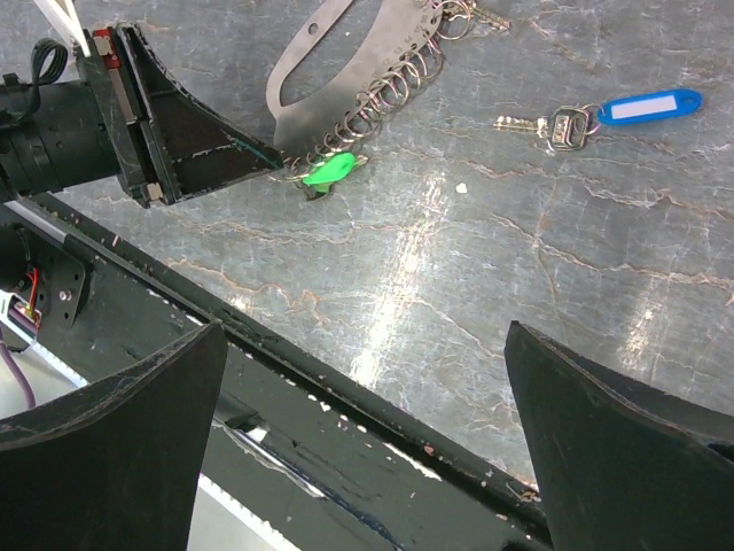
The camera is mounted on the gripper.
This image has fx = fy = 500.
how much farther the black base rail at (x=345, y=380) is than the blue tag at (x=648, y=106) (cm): 9.9
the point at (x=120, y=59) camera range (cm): 26.9
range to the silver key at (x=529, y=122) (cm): 29.0
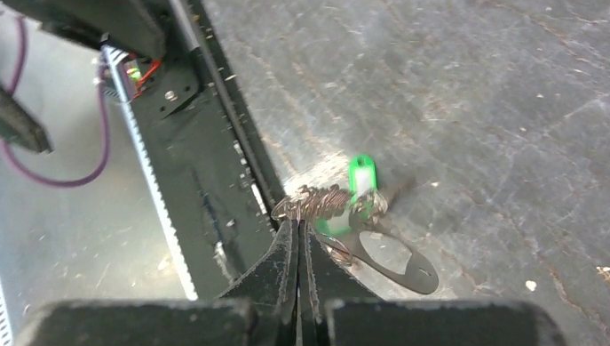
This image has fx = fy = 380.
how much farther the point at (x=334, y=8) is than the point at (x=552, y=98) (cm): 8.0
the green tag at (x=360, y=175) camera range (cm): 32.6
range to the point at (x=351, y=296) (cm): 7.7
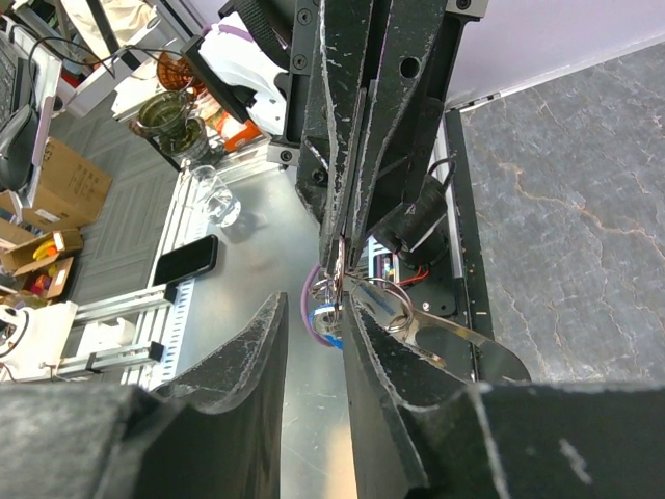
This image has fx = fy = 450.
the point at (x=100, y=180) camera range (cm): 286.7
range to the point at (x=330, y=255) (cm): 15.0
